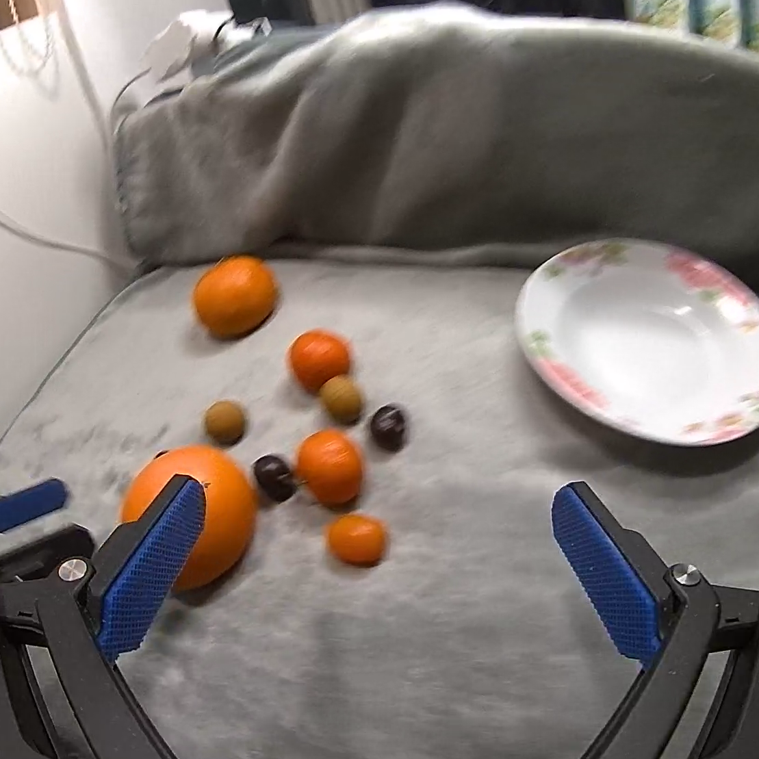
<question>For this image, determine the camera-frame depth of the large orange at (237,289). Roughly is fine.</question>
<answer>12 inches</answer>
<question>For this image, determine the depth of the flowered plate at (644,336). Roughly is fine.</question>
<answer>10 inches</answer>
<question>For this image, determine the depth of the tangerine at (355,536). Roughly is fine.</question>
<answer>7 inches</answer>
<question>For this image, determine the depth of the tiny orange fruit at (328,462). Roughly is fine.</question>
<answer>8 inches</answer>
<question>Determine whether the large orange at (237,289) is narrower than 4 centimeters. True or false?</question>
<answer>False</answer>
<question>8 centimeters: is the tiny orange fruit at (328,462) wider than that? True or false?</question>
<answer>False</answer>
